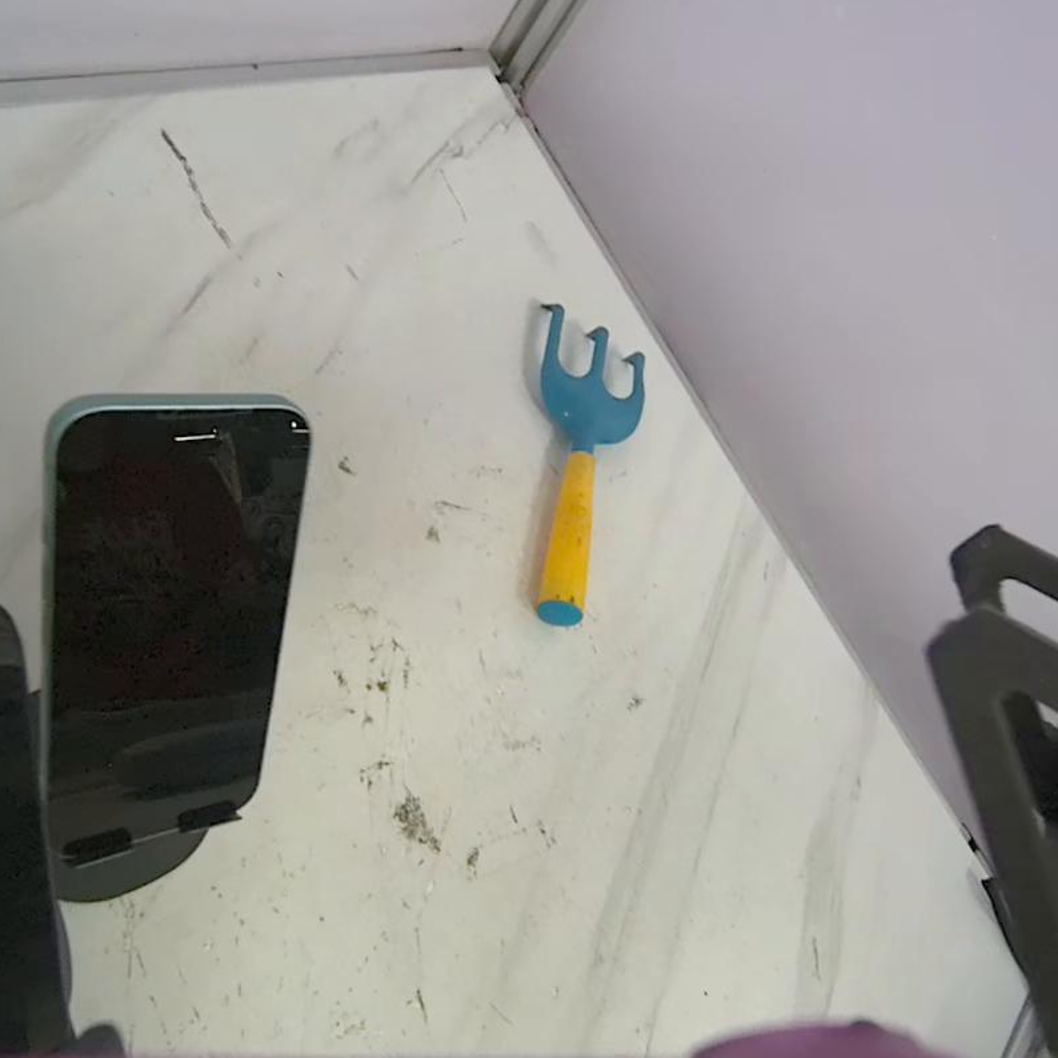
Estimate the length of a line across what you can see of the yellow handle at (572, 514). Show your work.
True span ≈ 10.2 cm
Edge pixels: (559, 623), (580, 452)
Apparent span = √((580 − 559)² + (623 − 452)²) = 172 px
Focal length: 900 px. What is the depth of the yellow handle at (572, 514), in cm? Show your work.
Distance = focal length × true span / apparent span = 900 × 10.2 / 172 = 53.4 cm
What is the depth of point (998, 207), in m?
0.539
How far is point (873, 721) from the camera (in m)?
0.614
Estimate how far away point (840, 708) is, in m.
0.602
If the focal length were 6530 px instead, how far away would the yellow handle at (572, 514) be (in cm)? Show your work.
Distance = focal length × true span / apparent span = 6530 × 10.2 / 172 = 387.2 cm
